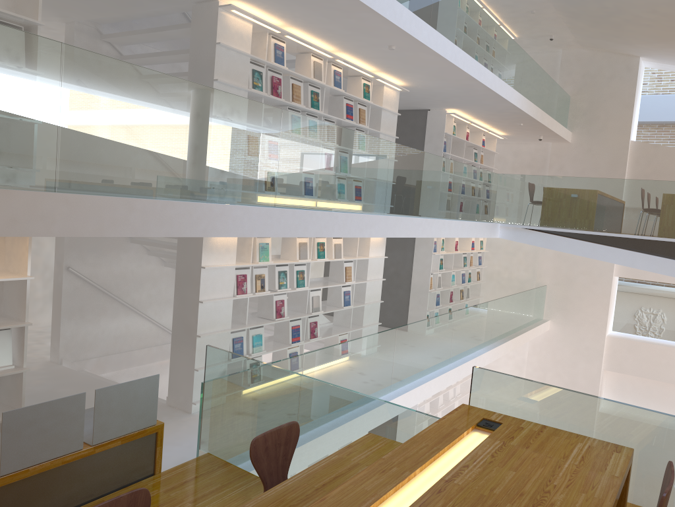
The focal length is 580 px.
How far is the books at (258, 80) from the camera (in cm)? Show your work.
Endpoints: (257, 70), (258, 90)
Real size ≈ 20.6 cm
Apparent size = sqrt((258 - 257)^2 + (90 - 70)^2) = 20 px
Distance from the camera = focal length * real size / apparent size = 580 * 20.6 / 20 = 597.4 cm
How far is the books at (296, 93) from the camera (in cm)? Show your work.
Endpoints: (296, 84), (296, 103)
Real size ≈ 21.1 cm
Apparent size = 103 - 84 = 19 px
Distance from the camera = focal length * real size / apparent size = 580 * 21.1 / 19 = 644.1 cm
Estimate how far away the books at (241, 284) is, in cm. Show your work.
Endpoints: (241, 274), (242, 294)
Real size ≈ 21.3 cm
Apparent size = sqrt((242 - 241)^2 + (294 - 274)^2) = 20 px
Distance from the camera = focal length * real size / apparent size = 580 * 21.3 / 20 = 617.7 cm
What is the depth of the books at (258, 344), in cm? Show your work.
Endpoints: (257, 333), (257, 353)
Real size ≈ 21.1 cm
Apparent size = 353 - 333 = 20 px
Distance from the camera = focal length * real size / apparent size = 580 * 21.1 / 20 = 611.9 cm
